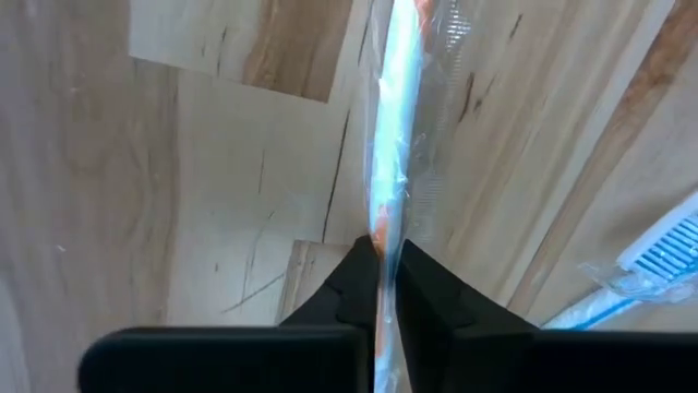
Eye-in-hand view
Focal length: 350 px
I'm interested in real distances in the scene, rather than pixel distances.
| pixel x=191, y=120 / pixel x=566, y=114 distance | 9 cm |
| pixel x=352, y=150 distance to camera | 9 cm |
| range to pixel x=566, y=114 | 9 cm |
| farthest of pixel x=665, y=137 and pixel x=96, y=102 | pixel x=665, y=137 |
